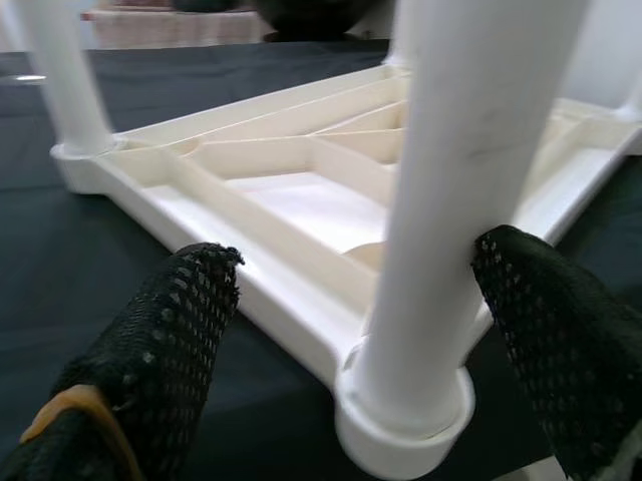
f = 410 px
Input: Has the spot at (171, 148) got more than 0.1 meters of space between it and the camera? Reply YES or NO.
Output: YES
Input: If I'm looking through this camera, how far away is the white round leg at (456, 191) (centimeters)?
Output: 9.6 centimeters
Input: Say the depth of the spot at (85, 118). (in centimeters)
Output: 27.8 centimeters
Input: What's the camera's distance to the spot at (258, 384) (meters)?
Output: 0.185 meters
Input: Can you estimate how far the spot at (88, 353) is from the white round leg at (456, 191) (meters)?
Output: 0.081 meters
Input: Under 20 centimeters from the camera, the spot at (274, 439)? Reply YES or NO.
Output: YES
